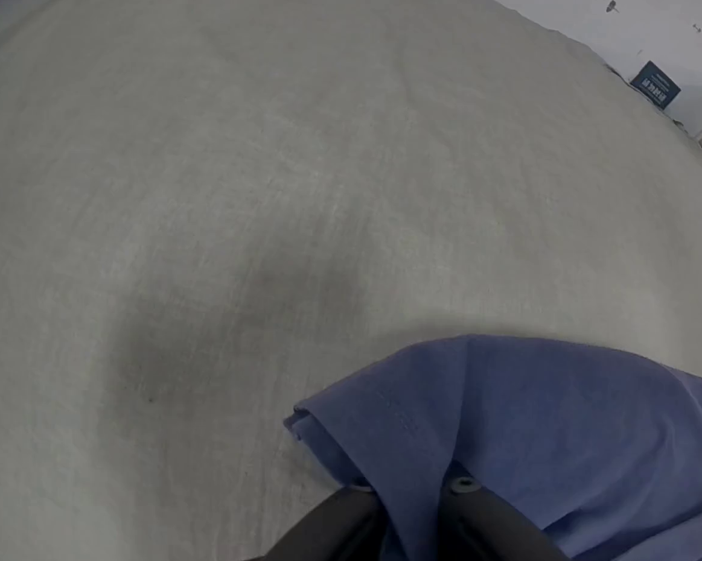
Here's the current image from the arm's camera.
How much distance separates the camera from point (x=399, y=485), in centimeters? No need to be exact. Approx. 8 centimeters.
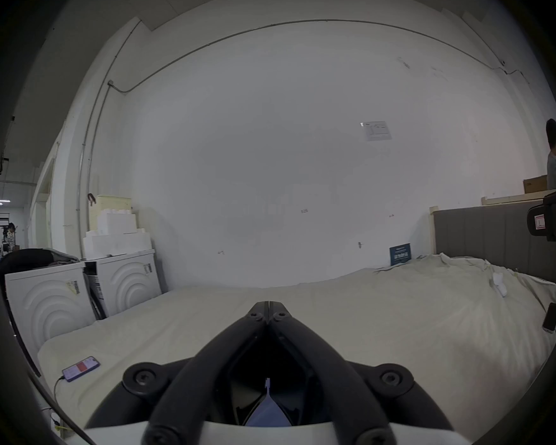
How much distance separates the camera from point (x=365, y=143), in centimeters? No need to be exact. Approx. 114 centimeters.
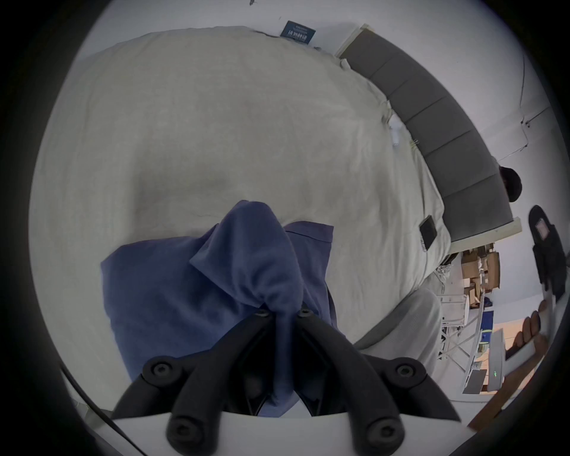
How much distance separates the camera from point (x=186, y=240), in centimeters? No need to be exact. Approx. 15 centimeters.
